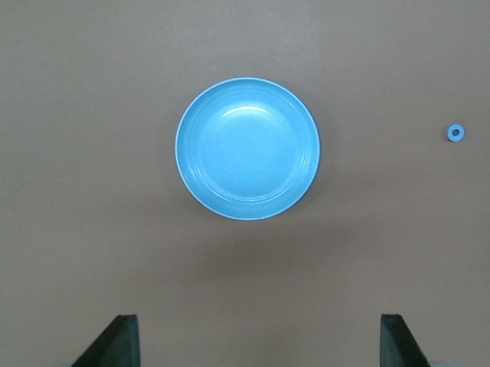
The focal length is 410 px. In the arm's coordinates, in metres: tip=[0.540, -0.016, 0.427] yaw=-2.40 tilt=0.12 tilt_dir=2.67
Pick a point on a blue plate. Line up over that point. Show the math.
Blue plate: at (249, 148)
Where the gripper would land: (266, 153)
Error right in the image ~ -0.024 m
Error up in the image ~ 0.007 m
Image right, in the arm's axes = (cos(yaw), sin(yaw)) = (cos(-2.40), sin(-2.40)) = (-0.737, -0.675)
Image up, in the arm's axes = (-sin(yaw), cos(yaw)) = (0.675, -0.737)
Move = error right * image right + error up * image up = -0.024 * (-0.737, -0.675) + 0.007 * (0.675, -0.737) = (0.022, 0.011) m
Goal = tip + move = (0.540, -0.016) + (0.022, 0.011) = (0.562, -0.005) m
Distance to move = sqrt(0.022**2 + 0.011**2) = 0.025 m
Lined up already (within 0.02 m)? 0.025 >= 0.02, so no
